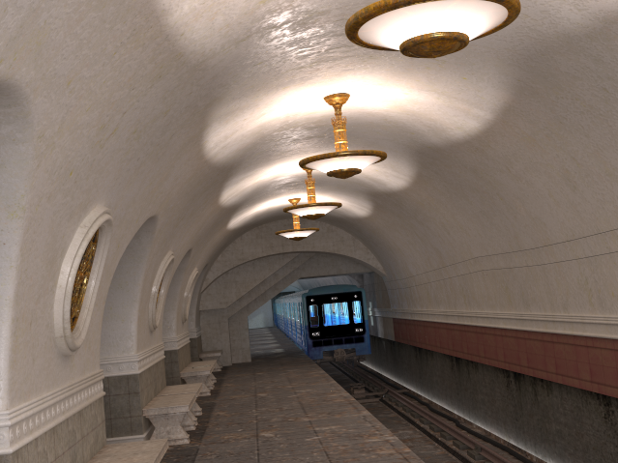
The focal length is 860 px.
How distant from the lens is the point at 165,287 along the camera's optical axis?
44.1 feet

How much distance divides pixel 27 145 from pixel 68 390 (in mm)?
2884

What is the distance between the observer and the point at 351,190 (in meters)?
17.4

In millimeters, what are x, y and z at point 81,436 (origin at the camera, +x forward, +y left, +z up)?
(7334, 1939, -1748)

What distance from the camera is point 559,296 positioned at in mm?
11268

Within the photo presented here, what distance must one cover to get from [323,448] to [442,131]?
13.6 ft

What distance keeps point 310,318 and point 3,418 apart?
77.8 ft

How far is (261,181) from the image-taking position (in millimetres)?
15099

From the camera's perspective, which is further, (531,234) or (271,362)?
(271,362)

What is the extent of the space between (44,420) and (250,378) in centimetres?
1436

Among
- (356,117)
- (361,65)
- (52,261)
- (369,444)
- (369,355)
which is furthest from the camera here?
(369,355)

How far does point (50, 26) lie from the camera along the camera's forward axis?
394 centimetres

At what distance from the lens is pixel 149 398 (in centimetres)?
1207

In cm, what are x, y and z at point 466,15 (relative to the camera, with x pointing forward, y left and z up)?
(466, -86, 118)

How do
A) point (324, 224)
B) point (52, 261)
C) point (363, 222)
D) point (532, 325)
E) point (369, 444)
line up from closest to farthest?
point (52, 261) < point (369, 444) < point (532, 325) < point (363, 222) < point (324, 224)

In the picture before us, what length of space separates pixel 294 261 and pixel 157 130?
18594 millimetres

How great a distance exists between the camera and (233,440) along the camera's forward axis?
36.8ft

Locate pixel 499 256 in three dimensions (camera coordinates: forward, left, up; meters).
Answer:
(13.31, -2.95, -0.39)

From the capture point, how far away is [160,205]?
385 inches

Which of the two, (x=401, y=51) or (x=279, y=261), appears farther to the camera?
(x=279, y=261)

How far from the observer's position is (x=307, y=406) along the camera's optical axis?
14.0m

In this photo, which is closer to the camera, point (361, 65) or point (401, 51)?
point (401, 51)

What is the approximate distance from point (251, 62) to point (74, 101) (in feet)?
8.79
